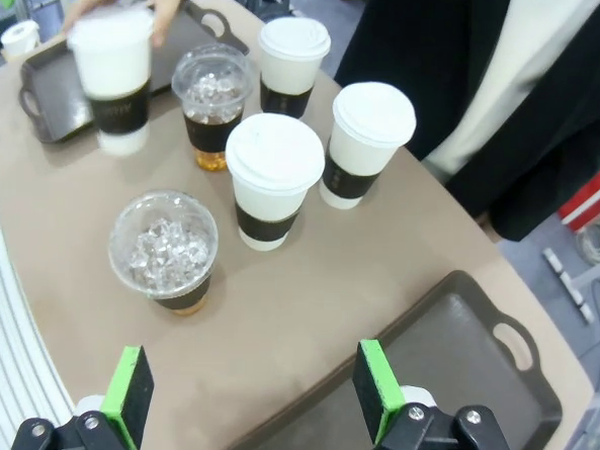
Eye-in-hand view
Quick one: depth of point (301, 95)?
It's 18.8 inches away.
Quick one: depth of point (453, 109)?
It's 19.8 inches away.
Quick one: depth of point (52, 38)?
It's 23.8 inches away.
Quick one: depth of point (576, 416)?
It's 15.8 inches away.
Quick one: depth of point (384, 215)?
It's 19.9 inches away.
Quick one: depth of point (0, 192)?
It's 16.6 inches away.
